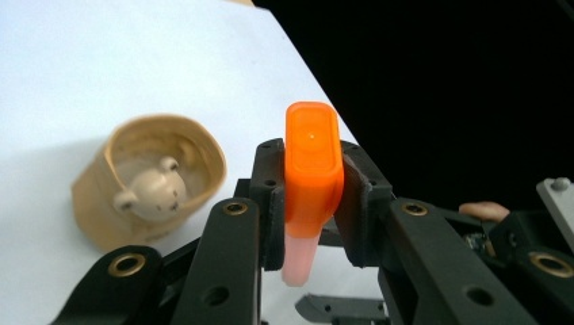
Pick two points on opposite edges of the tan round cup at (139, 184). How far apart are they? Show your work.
True size ≈ 10.2 cm
Edges: (85, 233), (203, 127)
Size in the image = sqrt((203 - 85)^2 + (233 - 127)^2) = 159 px
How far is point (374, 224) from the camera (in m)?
0.081
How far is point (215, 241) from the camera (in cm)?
6.3
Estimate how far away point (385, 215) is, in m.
0.080
